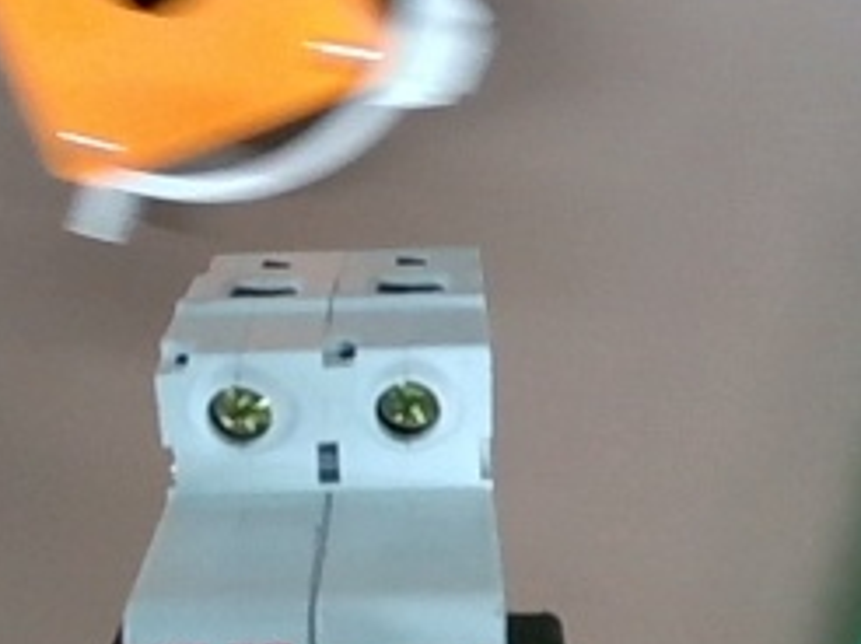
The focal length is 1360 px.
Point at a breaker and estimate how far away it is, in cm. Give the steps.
Pixel: (316, 621)
Endpoints: (126, 615), (500, 601)
Size in the image = √((500 − 126)² + (615 − 601)²) = 374 px
Physical size ≈ 3.6 cm
Distance = focal length × physical size ÷ size in the image = 1360 × 3.6 ÷ 374 = 13.1 cm
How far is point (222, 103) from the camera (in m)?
0.281
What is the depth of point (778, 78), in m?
0.331
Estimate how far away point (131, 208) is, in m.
0.347
